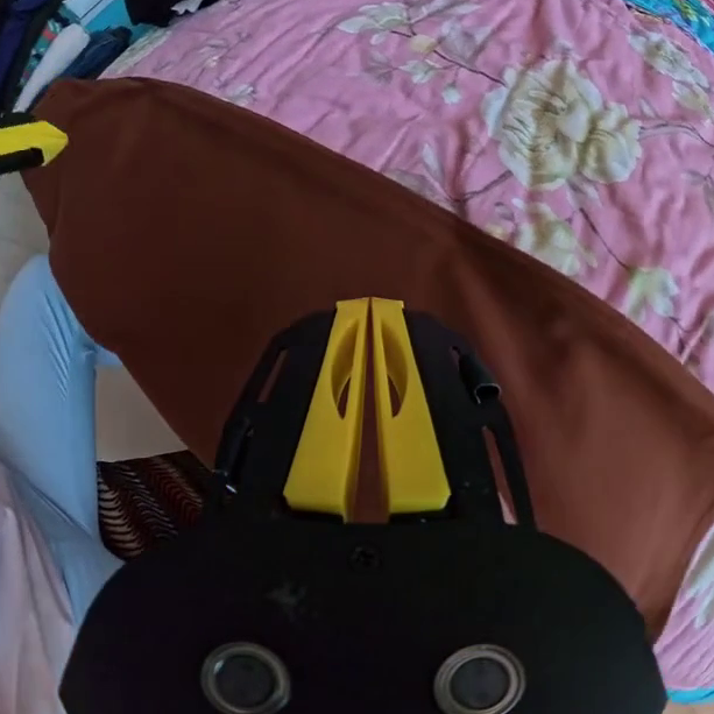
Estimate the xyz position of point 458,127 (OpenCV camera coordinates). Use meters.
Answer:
(0.092, -0.202, 0.237)

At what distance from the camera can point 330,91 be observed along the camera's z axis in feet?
0.846

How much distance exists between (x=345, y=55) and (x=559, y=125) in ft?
0.799

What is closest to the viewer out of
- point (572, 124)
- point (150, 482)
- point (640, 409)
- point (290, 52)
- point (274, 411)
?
point (274, 411)

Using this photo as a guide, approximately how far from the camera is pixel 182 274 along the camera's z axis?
245mm

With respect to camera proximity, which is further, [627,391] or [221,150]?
[221,150]

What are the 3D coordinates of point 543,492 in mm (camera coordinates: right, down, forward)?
(112, 86, 175)

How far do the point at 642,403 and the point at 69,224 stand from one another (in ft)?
1.846

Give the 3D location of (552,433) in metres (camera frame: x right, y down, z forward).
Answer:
(0.118, 0.050, 0.178)

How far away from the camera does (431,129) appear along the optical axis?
240mm

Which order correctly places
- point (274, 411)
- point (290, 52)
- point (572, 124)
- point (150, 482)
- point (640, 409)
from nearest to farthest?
point (274, 411) → point (640, 409) → point (572, 124) → point (290, 52) → point (150, 482)

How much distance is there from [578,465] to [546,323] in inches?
3.62

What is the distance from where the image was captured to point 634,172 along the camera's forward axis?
0.641 feet

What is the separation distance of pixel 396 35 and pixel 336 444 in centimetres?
42.5

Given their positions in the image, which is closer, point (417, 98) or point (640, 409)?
point (640, 409)

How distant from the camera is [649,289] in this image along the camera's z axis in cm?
18.4

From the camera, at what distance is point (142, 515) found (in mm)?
401

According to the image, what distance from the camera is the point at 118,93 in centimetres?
29.1

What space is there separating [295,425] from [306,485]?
0.60 inches

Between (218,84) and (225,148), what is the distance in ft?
0.428

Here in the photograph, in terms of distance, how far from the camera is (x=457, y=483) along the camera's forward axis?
6.5 centimetres

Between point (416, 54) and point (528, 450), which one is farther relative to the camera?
point (416, 54)

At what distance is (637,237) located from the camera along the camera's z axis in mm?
191
